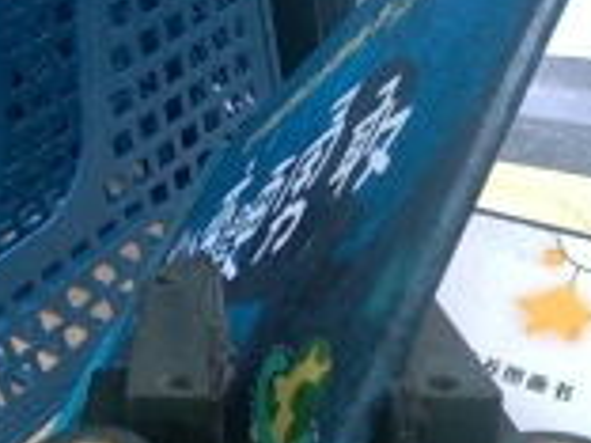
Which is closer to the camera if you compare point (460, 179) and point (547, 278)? Point (460, 179)
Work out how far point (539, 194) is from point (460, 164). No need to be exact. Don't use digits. Sixteen inches
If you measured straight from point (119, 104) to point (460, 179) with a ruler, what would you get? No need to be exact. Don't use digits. Twelve inches
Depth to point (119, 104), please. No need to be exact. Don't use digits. Fifteen inches
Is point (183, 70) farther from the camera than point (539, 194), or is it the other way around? Point (539, 194)
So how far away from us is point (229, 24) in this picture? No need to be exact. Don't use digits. Sixteen inches
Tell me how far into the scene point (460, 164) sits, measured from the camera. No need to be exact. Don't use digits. Four inches
